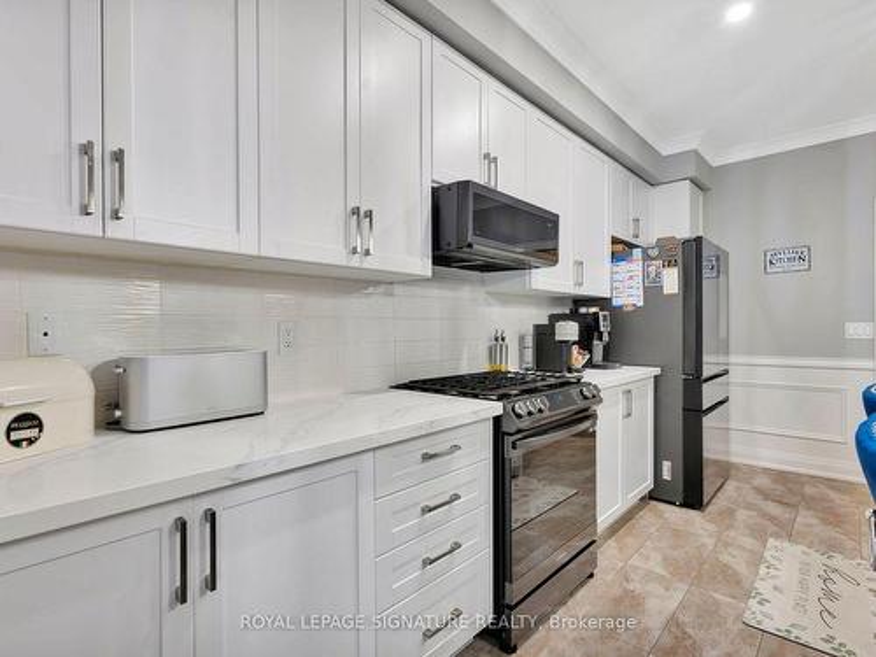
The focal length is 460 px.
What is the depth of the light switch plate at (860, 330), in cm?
345.3
